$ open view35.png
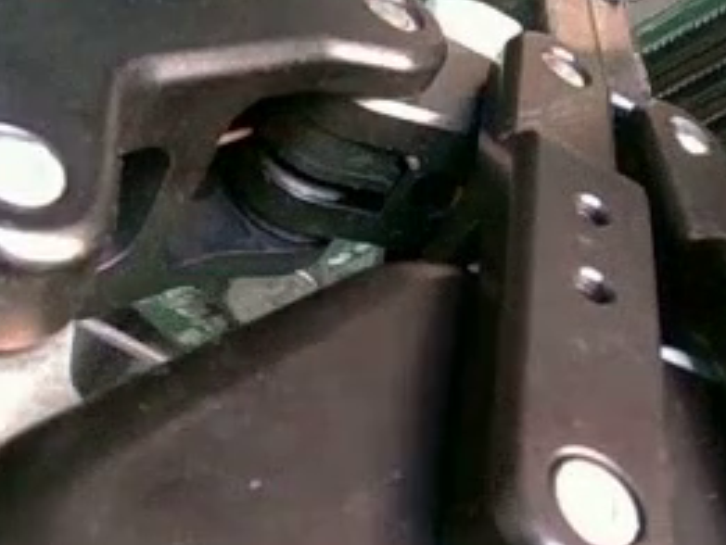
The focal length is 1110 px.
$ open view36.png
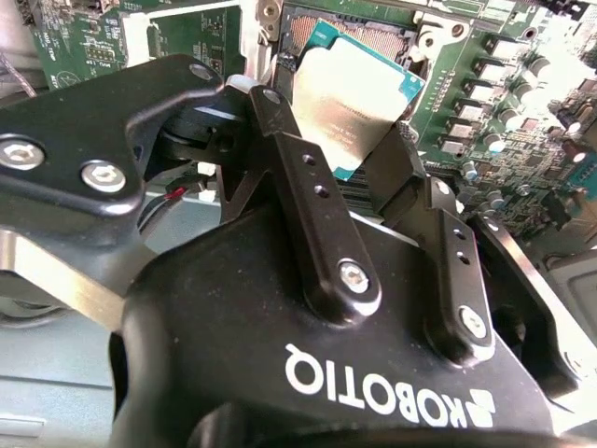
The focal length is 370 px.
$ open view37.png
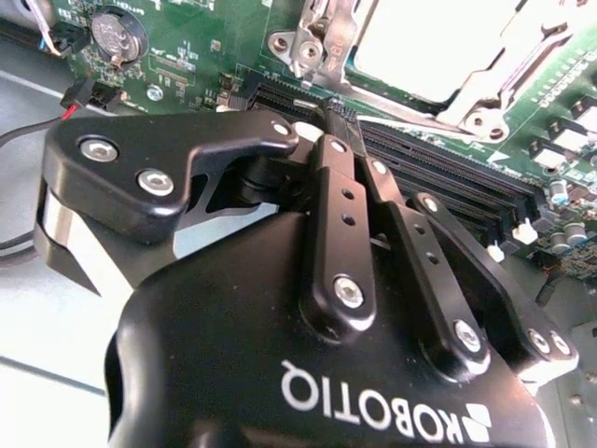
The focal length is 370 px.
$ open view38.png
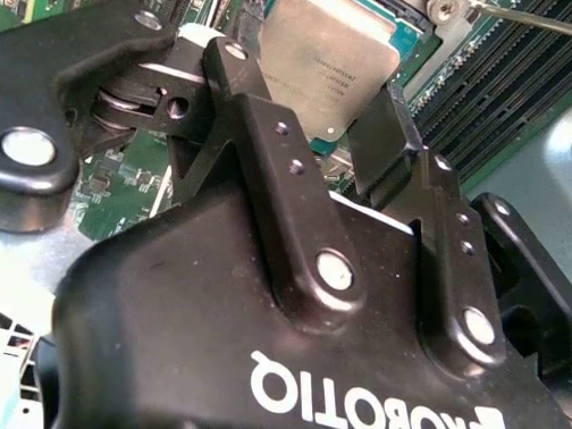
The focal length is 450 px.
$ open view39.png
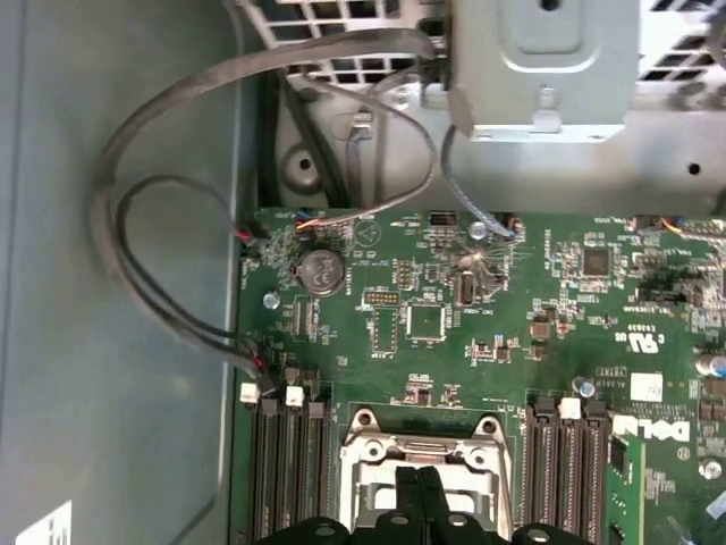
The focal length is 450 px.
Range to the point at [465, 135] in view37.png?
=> 15.2 centimetres.
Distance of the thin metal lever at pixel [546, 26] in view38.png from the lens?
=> 11.4 centimetres.
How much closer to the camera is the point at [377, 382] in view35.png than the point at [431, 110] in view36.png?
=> 11.7 centimetres.
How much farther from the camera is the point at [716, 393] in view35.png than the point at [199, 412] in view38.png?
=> 4.0 centimetres.
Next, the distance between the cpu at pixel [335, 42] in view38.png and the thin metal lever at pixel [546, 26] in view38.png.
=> 5.3 centimetres.
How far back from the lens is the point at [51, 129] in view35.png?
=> 7.6 centimetres.
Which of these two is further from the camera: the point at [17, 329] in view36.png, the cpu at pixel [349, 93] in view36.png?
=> The point at [17, 329] in view36.png.
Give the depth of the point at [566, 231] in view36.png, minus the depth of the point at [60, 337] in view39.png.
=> 11.2 centimetres.
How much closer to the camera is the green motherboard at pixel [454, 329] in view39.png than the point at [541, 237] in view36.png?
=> 4.1 centimetres.
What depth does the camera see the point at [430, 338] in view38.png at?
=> 6.9 centimetres.
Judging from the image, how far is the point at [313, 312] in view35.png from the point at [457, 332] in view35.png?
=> 1.1 centimetres.
